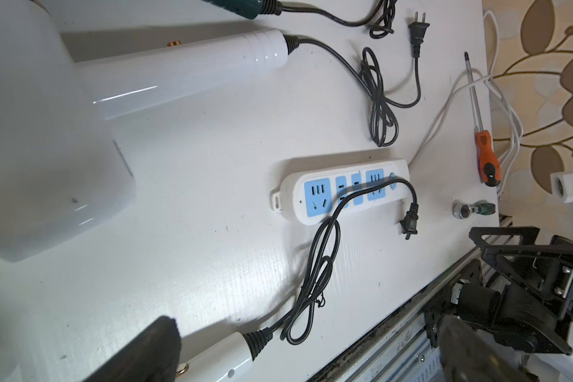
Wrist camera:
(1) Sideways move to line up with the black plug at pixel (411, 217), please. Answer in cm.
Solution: 14.7 right
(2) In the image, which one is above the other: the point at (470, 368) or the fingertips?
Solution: the fingertips
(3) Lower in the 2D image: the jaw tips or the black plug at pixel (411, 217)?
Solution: the jaw tips
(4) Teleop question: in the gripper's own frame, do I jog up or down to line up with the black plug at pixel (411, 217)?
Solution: down
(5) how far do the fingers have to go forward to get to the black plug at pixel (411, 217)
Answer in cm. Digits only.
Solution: 25.2
